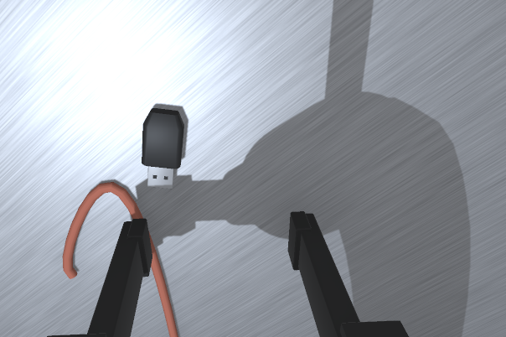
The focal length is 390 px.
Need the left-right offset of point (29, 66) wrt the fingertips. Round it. Left 8 cm
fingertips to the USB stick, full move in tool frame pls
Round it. Left 3 cm, up 5 cm, back 0 cm
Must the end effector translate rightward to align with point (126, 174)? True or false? False
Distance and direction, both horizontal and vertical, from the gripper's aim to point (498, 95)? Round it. Right 13 cm, up 7 cm
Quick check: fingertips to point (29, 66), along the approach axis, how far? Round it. 1 cm
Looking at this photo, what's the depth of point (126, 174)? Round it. 19 cm
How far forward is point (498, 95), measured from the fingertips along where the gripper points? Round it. 1 cm
